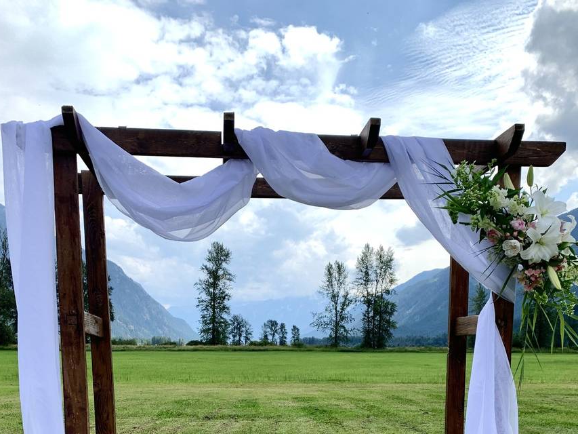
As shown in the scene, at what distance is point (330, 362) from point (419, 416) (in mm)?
9960

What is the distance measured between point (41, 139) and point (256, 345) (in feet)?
64.5

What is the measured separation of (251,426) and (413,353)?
16482mm

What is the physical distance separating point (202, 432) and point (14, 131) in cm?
471

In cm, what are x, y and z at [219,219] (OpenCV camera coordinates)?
(-52, 2, 436)

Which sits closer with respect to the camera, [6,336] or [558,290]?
[558,290]

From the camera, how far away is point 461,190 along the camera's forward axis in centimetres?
416

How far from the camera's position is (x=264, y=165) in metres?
4.26

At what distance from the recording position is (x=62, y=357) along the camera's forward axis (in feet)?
13.0

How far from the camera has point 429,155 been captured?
174 inches

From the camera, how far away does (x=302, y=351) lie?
22.9 m

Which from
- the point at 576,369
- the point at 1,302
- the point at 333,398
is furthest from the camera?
the point at 1,302

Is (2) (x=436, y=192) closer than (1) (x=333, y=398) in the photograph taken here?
Yes

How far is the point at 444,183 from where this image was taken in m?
4.26

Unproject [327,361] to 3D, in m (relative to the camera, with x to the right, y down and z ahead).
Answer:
(1.22, 4.58, 18.53)

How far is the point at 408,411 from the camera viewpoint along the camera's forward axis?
29.1ft

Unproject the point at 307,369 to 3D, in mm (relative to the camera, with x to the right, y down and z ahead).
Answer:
(521, 4183, 16042)

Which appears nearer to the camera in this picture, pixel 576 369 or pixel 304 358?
pixel 576 369

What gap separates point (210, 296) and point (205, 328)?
4.77ft

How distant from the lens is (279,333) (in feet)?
102

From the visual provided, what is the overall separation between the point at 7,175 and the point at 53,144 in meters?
0.40

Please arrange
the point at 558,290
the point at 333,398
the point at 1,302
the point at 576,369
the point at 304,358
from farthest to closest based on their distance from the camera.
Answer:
the point at 1,302 → the point at 304,358 → the point at 576,369 → the point at 333,398 → the point at 558,290

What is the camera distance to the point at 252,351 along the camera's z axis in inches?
863
